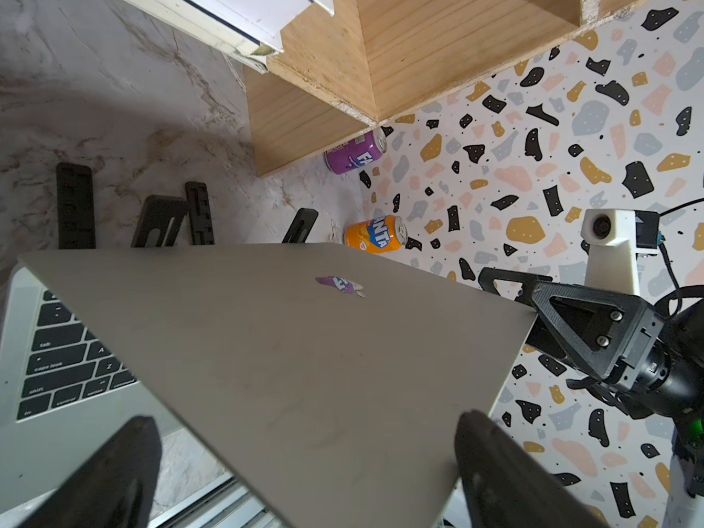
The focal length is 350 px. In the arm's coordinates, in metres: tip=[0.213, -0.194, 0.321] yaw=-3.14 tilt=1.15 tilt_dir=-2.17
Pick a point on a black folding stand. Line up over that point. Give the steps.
Black folding stand: at (73, 203)
Where the gripper would land: (252, 424)
Error right in the picture: about 0.013 m (measured parallel to the ground, though from here the point appears left of the landing spot)
Error up in the picture: about 0.160 m
Picture right, in the arm's axes = (cos(yaw), sin(yaw)) = (cos(-3.14), sin(-3.14)) = (-1.000, -0.002)
Picture up, in the arm's axes = (-sin(yaw), cos(yaw)) = (0.002, -1.000)
Move = error right * picture right + error up * picture up = 0.013 * (-1.000, -0.002) + 0.160 * (0.002, -1.000) = (-0.013, -0.160) m
Goal = tip + move = (0.213, -0.194) + (-0.013, -0.160) = (0.200, -0.354) m
Length of the move = sqrt((-0.013)^2 + (-0.160)^2) = 0.161 m
Lined up before the move (within 0.02 m)? 0.161 >= 0.02, so no
